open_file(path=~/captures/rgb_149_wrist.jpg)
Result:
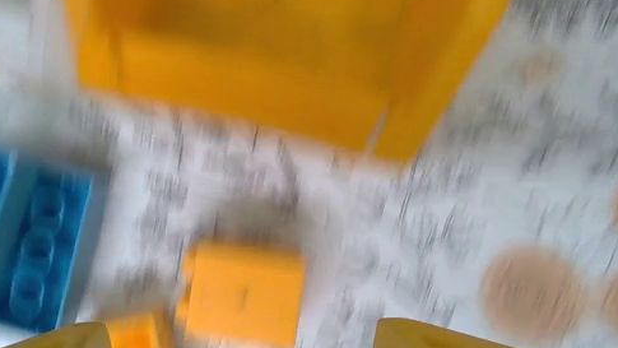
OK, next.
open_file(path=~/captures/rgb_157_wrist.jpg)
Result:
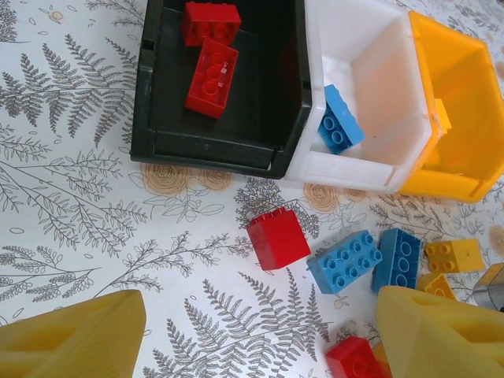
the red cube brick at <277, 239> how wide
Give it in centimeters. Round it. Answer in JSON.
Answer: {"result_cm": 4}
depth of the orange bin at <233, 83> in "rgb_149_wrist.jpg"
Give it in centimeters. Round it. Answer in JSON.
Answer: {"result_cm": 17}
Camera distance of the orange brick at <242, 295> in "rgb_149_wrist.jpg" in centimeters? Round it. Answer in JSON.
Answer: {"result_cm": 17}
